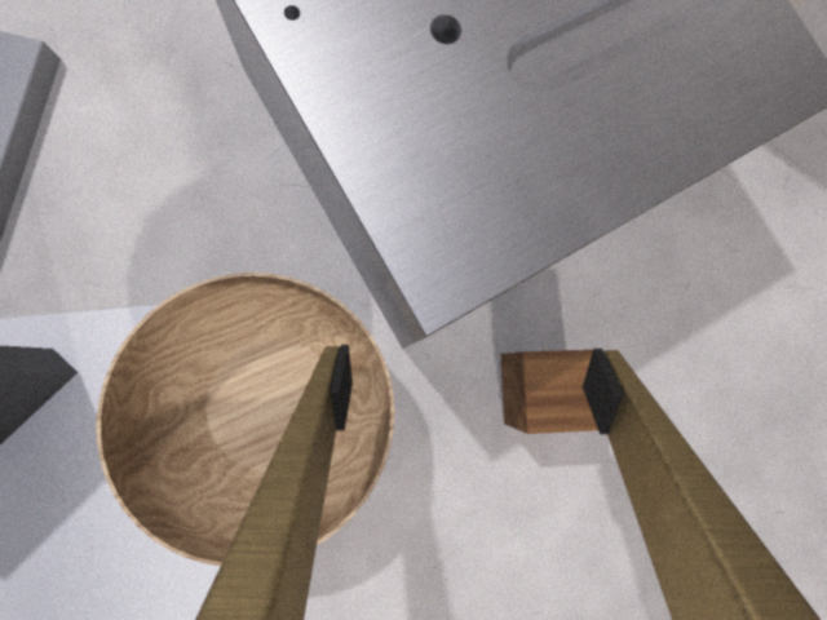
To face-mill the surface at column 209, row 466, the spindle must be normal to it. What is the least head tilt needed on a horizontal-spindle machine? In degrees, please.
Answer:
48 degrees.
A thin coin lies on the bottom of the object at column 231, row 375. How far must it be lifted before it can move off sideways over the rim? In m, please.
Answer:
0.039 m.
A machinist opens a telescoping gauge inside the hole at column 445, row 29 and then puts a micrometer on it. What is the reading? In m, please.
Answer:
0.009 m.
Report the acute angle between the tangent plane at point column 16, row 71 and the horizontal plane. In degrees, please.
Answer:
0 degrees.
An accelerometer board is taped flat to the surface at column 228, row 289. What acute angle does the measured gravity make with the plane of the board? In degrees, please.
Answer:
9 degrees.
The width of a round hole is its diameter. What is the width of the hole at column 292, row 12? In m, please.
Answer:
0.005 m.
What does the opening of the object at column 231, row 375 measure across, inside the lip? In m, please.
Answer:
0.088 m.
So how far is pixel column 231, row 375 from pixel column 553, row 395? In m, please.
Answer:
0.123 m.
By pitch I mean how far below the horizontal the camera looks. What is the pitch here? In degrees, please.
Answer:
81 degrees.
